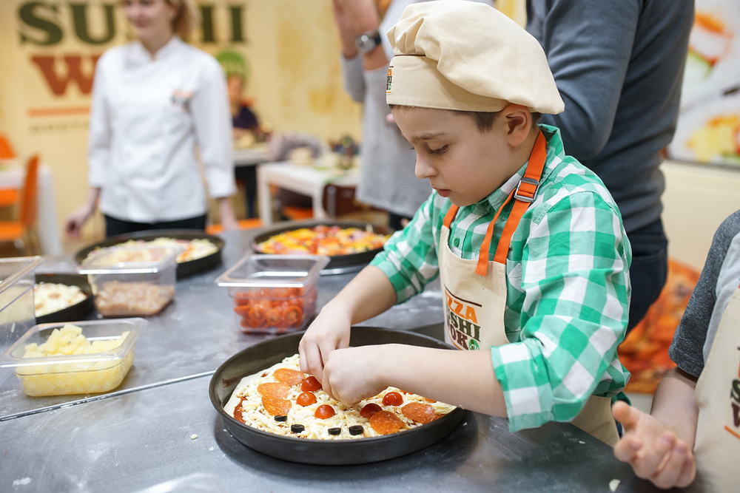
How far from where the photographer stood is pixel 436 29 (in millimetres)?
829

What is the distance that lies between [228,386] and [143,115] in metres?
1.89

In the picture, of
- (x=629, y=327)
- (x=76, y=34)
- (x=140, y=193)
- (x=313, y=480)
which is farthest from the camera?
(x=76, y=34)

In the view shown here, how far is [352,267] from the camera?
73.0 inches

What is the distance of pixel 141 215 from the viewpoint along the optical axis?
8.75ft

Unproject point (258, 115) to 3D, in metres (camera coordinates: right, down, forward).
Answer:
(-1.47, -1.73, 7.27)

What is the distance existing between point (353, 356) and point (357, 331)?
0.32 metres

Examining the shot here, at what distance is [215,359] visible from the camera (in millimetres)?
1263

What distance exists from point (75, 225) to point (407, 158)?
63.1 inches

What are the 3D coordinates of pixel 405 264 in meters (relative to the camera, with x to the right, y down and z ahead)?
(0.08, 0.04, 1.30)

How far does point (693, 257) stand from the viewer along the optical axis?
2748 millimetres

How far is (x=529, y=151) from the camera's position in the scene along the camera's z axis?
38.0 inches

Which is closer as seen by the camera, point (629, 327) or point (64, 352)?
point (64, 352)

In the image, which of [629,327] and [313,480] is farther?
[629,327]

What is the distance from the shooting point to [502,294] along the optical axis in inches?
37.8

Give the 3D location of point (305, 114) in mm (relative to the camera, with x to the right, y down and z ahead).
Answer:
(-893, -1837, 7664)

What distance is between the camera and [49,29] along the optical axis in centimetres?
598

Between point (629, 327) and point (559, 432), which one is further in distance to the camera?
point (629, 327)

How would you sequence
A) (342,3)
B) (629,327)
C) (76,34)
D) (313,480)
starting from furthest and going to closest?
1. (76,34)
2. (342,3)
3. (629,327)
4. (313,480)

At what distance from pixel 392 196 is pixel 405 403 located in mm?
1237

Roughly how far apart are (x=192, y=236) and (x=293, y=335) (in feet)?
3.90

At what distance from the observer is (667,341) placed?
8.18 feet

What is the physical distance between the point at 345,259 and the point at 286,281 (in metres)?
0.48
